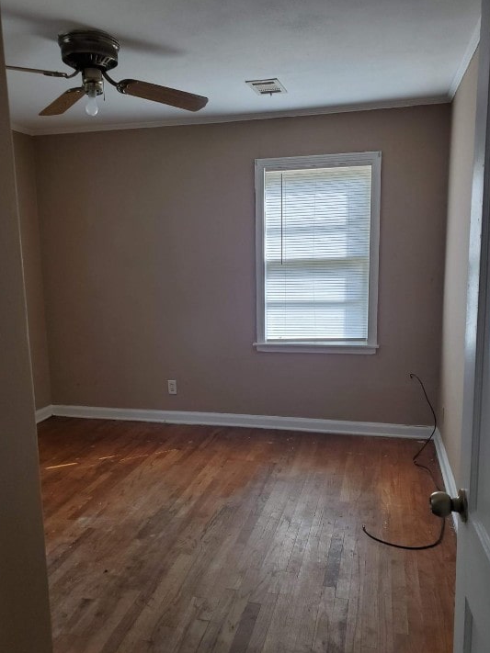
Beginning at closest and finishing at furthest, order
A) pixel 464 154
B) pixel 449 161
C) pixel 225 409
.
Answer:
pixel 464 154, pixel 449 161, pixel 225 409

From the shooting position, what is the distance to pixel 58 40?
2451 millimetres

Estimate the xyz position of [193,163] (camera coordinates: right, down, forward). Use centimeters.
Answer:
(-43, -137, 405)

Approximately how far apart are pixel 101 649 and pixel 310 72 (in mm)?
3125

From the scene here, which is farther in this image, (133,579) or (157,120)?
(157,120)

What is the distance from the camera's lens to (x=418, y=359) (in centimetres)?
381

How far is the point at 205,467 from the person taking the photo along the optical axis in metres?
3.43

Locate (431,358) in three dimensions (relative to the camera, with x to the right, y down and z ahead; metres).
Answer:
(1.47, 0.25, 3.78)

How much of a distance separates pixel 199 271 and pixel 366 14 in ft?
7.76

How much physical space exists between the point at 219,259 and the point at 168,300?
0.59 m

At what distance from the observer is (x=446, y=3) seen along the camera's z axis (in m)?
2.10

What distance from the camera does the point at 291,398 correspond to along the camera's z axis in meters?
4.12

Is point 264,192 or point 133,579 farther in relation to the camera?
point 264,192

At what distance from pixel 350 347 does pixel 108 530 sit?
2.27 meters

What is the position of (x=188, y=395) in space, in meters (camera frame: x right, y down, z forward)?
(-0.51, 0.62, 4.35)

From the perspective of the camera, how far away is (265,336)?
4.10 metres

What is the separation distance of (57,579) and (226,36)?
274cm

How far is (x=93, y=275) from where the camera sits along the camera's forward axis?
14.5ft

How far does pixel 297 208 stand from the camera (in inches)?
153

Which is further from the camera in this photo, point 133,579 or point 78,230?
point 78,230

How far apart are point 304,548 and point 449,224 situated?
7.87ft

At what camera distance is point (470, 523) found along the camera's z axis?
3.28ft

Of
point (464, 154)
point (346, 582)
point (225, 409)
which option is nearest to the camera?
point (346, 582)
